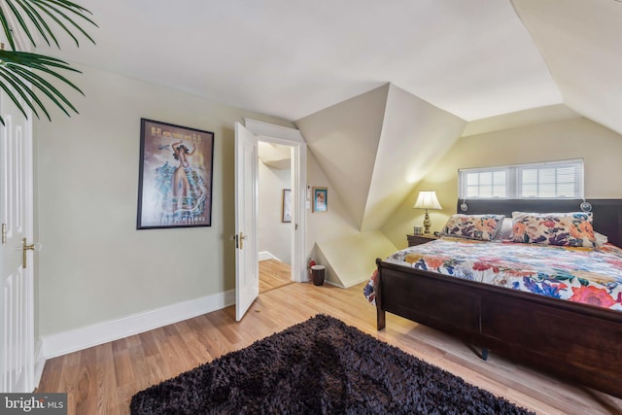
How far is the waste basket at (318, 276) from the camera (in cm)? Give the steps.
Endpoints: (318, 264), (318, 286)
True size: about 31.2 cm
Size in the image = 286 - 264 = 22 px
Focal length: about 260 px
Distance = focal length * true size / size in the image = 260 * 31.2 / 22 = 368.7 cm
